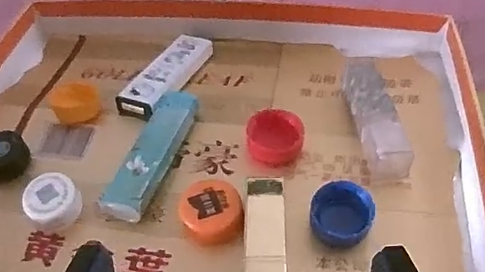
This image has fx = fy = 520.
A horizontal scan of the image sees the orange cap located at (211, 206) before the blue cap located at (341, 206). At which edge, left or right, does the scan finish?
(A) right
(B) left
A
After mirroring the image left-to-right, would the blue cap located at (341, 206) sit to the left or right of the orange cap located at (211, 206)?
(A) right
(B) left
B
